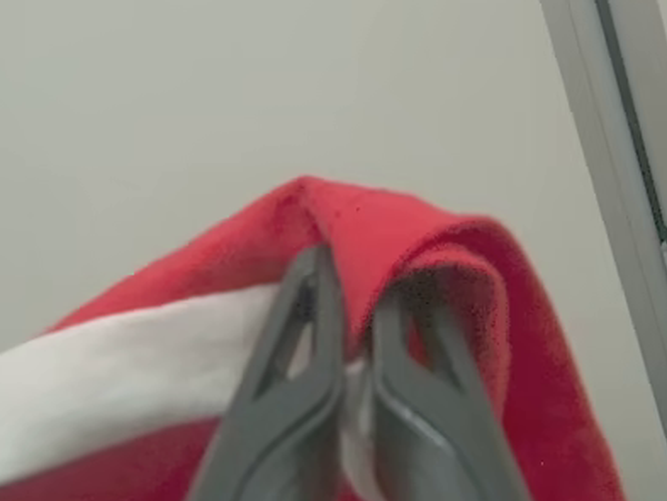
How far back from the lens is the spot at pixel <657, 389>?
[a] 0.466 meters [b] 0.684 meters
[b] 0.684 meters
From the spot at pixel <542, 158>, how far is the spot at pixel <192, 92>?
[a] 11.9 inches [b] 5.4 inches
[a] 11.9 inches
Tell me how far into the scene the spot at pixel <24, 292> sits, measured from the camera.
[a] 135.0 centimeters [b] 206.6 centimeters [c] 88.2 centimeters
[c] 88.2 centimeters
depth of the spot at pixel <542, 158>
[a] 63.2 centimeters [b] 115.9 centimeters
[a] 63.2 centimeters
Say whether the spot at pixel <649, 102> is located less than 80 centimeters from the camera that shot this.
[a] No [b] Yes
[b] Yes
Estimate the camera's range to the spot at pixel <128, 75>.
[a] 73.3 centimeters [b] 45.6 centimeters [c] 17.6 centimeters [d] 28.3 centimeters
[a] 73.3 centimeters
